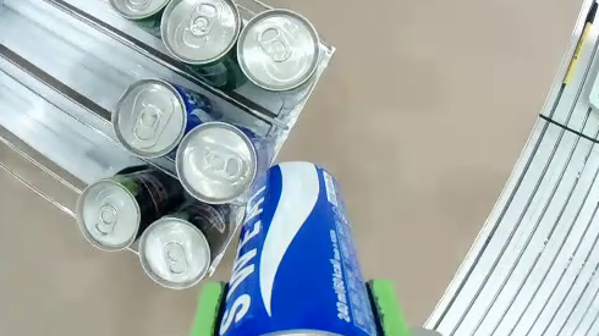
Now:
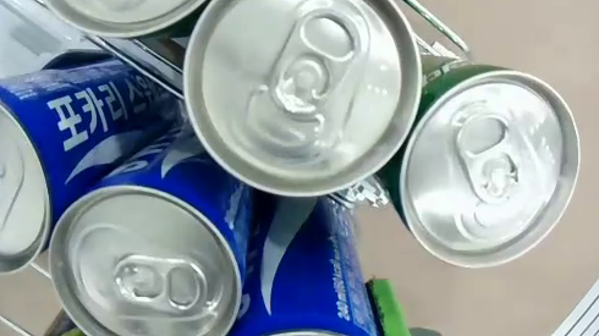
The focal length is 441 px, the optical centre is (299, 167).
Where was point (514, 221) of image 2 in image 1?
[293, 71]
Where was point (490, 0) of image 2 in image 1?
[351, 10]
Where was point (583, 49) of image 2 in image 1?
[429, 28]
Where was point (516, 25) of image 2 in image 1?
[372, 22]
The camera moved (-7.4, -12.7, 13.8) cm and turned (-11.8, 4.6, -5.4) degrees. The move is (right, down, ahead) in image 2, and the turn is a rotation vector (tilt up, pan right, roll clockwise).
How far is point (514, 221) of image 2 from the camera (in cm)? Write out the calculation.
Same point in image 1: (293, 71)
Lens distortion: too large to triangulate
Depth ≈ 10.9 cm
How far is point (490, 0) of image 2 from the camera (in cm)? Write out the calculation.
Same point in image 1: (351, 10)
Lens distortion: too large to triangulate
Depth ≈ 22.6 cm
